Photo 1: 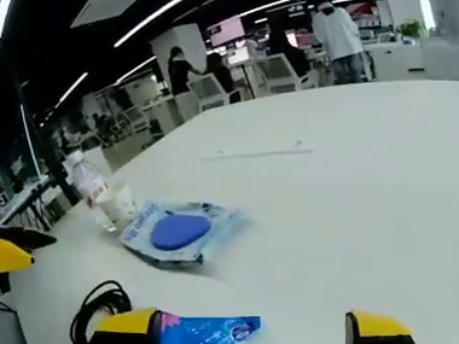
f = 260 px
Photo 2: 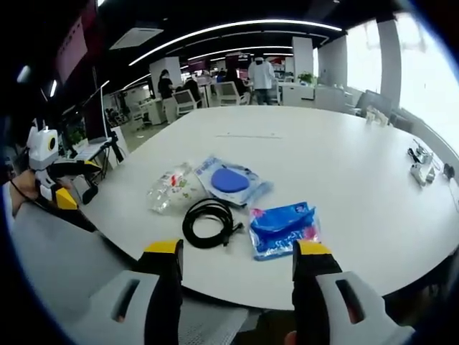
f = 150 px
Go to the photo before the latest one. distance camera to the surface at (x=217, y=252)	0.311 metres
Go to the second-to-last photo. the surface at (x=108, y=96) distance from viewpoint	5.347 metres
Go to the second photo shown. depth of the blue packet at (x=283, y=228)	0.254 metres
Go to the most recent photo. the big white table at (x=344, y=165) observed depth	0.406 metres
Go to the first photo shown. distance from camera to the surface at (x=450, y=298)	0.134 metres
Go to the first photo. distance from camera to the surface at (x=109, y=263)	0.379 metres
